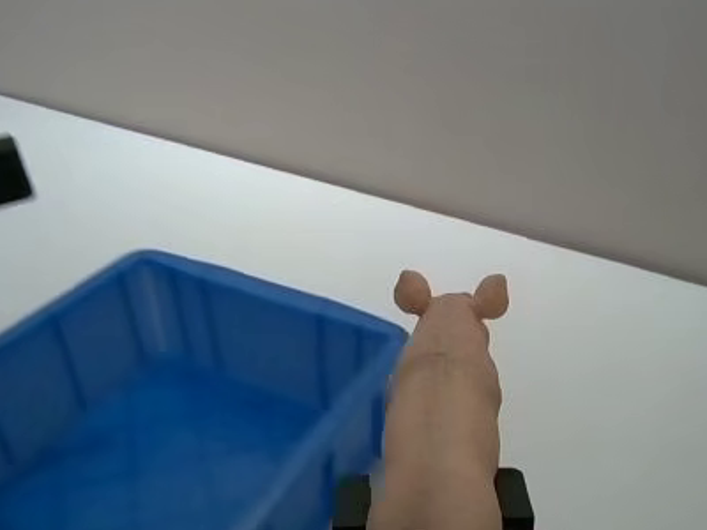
The surface at <241, 158>: how much farther than the surface at <156, 398>, in inches? Around 12.1 in
The surface at <564, 218>: how much farther than the surface at <303, 306>, in inches? Around 7.4 in
The surface at <161, 234>: how much farther than the surface at <237, 338>, in inches? Around 6.8 in
Checking: how far is the surface at <71, 476> from my camera right now, in inches? Around 13.9 in
how far between the surface at <237, 338> and the surface at <564, 218>
I need it in inches. Around 11.4 in
what's the real distance the surface at <161, 234> to the surface at <303, 306>
I need it in inches. Around 9.7 in
